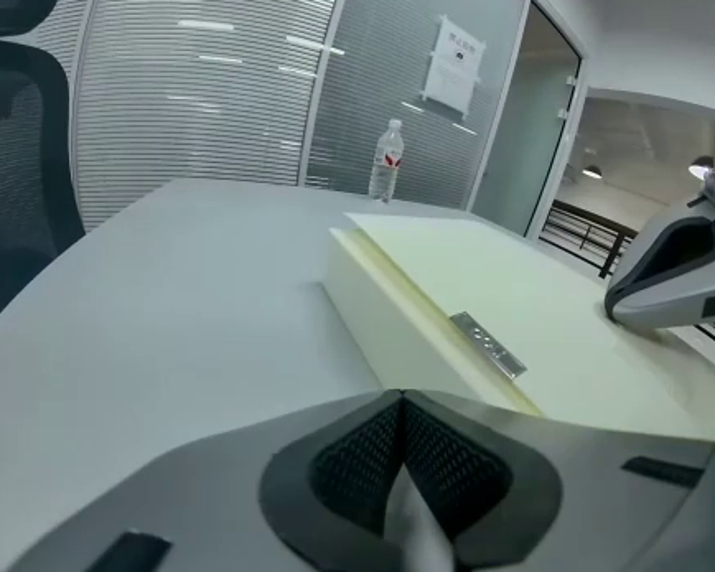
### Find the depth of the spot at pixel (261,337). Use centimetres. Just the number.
15.9

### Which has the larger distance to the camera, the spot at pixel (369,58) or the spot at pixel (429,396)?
spot at pixel (369,58)

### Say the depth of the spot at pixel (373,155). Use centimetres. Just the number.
111.9

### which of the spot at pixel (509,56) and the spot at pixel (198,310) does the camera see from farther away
spot at pixel (509,56)

